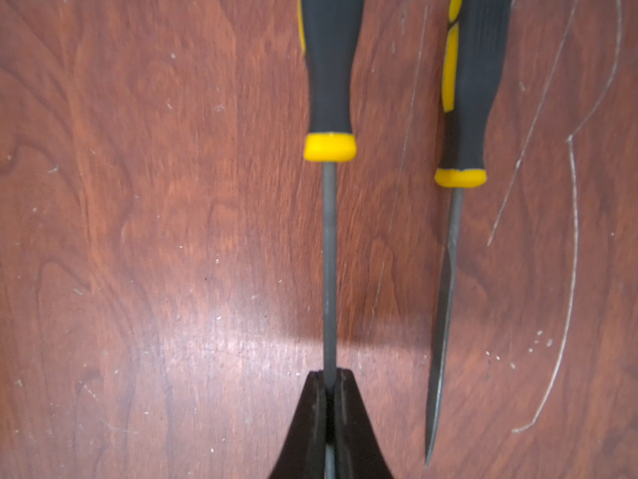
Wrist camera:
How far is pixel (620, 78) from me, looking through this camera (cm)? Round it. about 8 centimetres
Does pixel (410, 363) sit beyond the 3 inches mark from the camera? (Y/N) Y
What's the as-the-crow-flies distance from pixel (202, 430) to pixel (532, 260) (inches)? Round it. about 6 inches
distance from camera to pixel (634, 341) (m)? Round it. about 0.10 metres
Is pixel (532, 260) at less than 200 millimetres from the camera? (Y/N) Y
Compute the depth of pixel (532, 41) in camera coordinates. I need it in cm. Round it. about 8 centimetres
